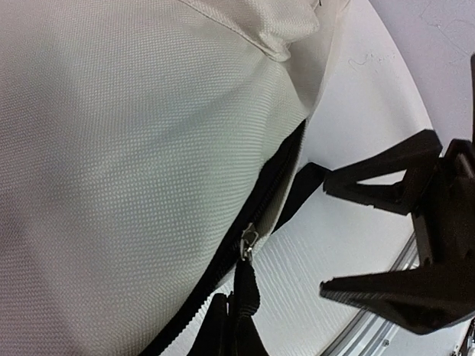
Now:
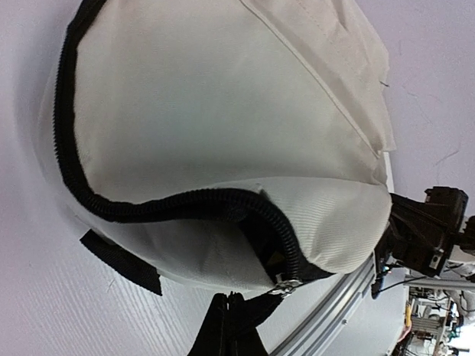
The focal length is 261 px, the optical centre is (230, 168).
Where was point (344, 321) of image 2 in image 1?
[386, 342]
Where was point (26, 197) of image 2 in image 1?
out of view
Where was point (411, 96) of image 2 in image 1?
[435, 28]
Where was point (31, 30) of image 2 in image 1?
out of view
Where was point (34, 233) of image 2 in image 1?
out of view
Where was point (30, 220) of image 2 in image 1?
out of view
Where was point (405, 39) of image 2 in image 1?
out of view
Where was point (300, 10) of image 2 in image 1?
out of view
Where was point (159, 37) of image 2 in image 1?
out of view
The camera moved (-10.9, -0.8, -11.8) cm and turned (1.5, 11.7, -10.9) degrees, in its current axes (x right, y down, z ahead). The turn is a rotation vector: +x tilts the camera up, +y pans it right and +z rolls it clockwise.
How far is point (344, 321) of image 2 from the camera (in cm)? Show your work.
Match in image 1: (386, 342)
Lens distortion: too large to triangulate
Depth by eye ≈ 41.9 cm
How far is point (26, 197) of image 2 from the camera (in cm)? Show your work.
Match in image 1: out of view, so can't triangulate
Depth by eye ≈ 16.6 cm
